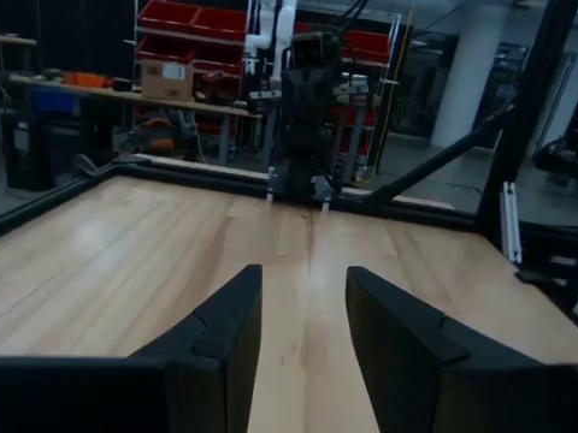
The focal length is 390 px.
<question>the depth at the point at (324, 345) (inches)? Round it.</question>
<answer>15 inches.</answer>
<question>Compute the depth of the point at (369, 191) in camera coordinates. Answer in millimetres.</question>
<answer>807 millimetres.</answer>
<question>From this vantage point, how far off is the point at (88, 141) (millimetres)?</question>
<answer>2898 millimetres.</answer>
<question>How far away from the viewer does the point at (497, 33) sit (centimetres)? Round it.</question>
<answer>461 centimetres.</answer>
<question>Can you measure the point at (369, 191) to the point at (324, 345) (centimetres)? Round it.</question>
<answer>48 centimetres.</answer>
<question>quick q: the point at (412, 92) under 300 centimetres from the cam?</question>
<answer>No.</answer>
